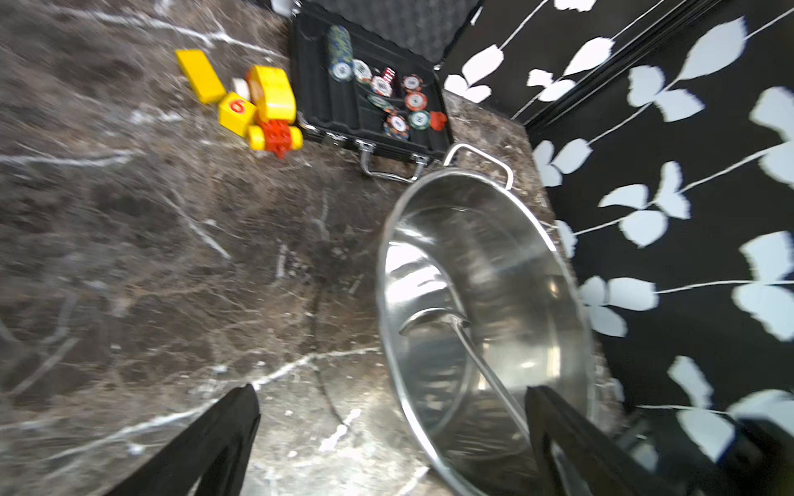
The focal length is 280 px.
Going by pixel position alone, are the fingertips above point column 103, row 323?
No.
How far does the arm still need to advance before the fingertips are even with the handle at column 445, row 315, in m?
0.256 meters.
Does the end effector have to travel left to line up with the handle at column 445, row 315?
No.
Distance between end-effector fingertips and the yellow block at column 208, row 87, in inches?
15.4 inches.
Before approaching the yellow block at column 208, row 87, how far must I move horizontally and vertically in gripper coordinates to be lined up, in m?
0.217 meters to the left / 0.091 meters up.
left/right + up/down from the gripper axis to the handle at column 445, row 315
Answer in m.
0.080 meters to the right / 0.189 meters down.
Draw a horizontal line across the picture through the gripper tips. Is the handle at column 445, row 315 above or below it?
Above.
